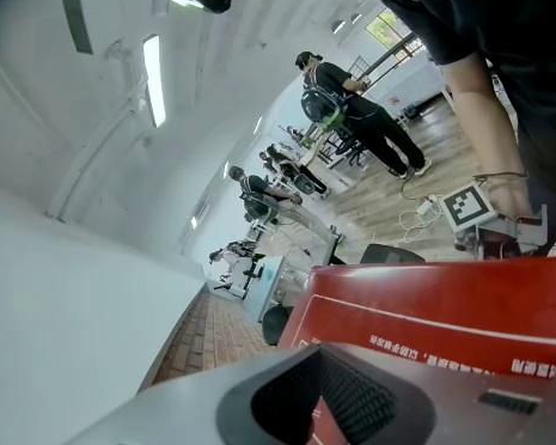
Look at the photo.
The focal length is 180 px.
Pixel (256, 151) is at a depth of 4.35 m.
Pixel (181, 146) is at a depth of 2.98 m.
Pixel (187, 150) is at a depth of 3.05 m.
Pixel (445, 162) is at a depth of 1.55 m.
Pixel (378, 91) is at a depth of 2.17 m.
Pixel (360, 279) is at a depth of 0.12 m.
